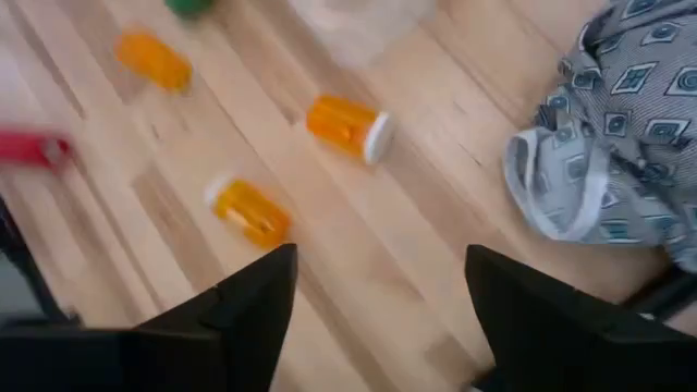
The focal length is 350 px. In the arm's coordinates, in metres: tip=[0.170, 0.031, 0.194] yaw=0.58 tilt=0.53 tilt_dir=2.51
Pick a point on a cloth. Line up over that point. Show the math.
Cloth: at (601, 164)
Going straight down, the gripper lands at: (409, 250)
Gap right in the picture ~ 0.137 m
Gap up in the picture ~ 0.061 m
Picture right, in the arm's axes = (cos(yaw), sin(yaw)) = (cos(0.58), sin(0.58)) = (0.836, 0.548)
Picture up, in the arm's axes = (-sin(yaw), cos(yaw)) = (-0.548, 0.836)
Move = gap right * picture right + gap up * picture up = 0.137 * (0.836, 0.548) + 0.061 * (-0.548, 0.836) = (0.081, 0.126) m
Goal = tip + move = (0.170, 0.031) + (0.081, 0.126) = (0.251, 0.157) m
Distance to move = sqrt(0.081**2 + 0.126**2) = 0.150 m
Lined up before the move (within 0.02 m)? 0.150 >= 0.02, so no
